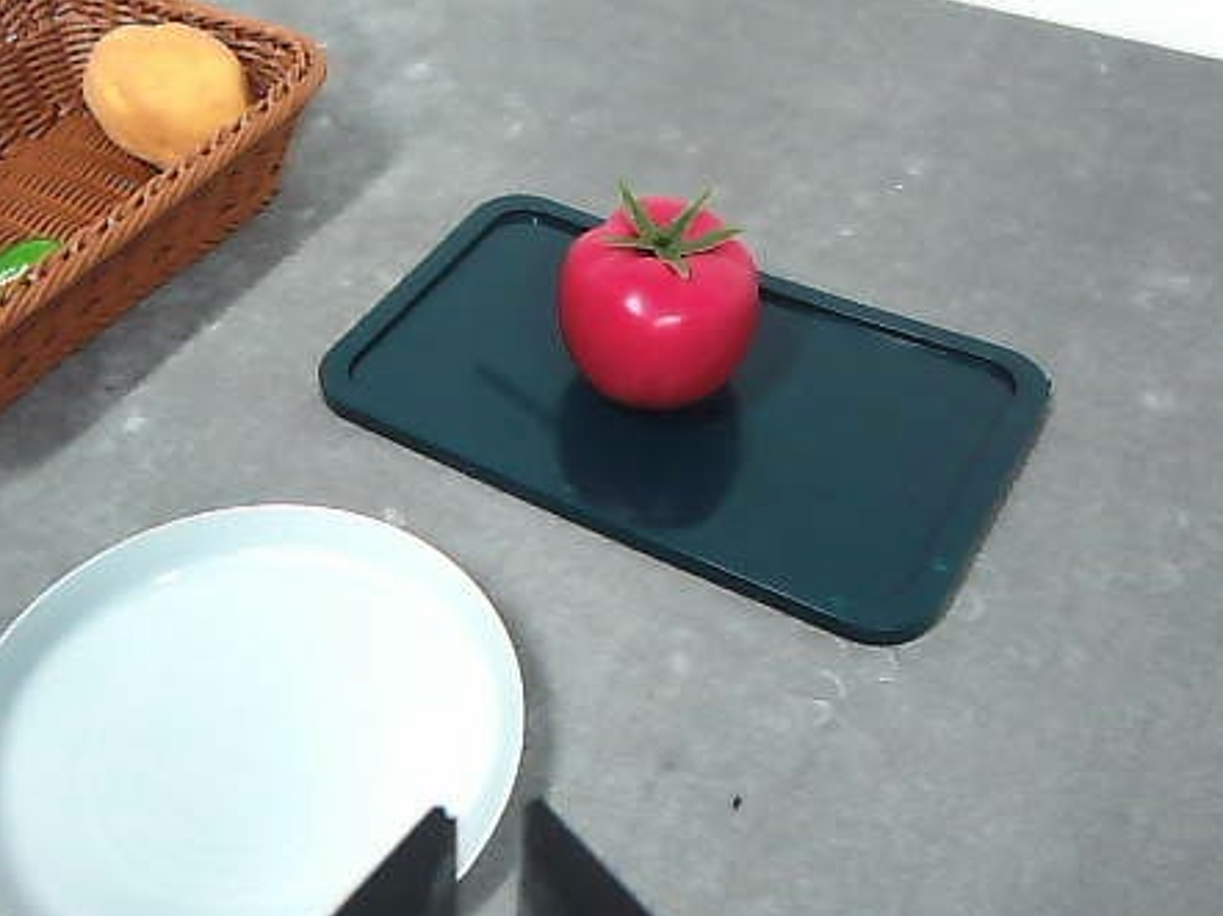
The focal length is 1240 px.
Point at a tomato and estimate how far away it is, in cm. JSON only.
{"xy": [659, 308], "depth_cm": 45.5}
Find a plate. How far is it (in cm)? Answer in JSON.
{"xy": [233, 748], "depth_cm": 41.1}
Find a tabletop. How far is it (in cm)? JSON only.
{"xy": [1069, 803], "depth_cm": 39.0}
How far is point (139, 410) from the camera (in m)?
0.524
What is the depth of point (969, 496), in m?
0.464
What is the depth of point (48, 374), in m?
0.540
